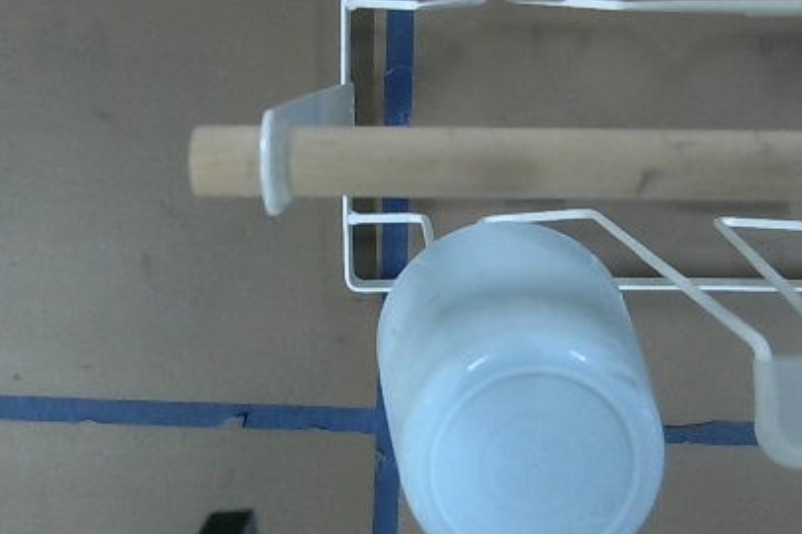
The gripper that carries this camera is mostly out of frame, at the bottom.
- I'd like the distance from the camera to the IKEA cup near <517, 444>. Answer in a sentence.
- The IKEA cup near <517, 444> appears at a camera distance of 19.1 cm.
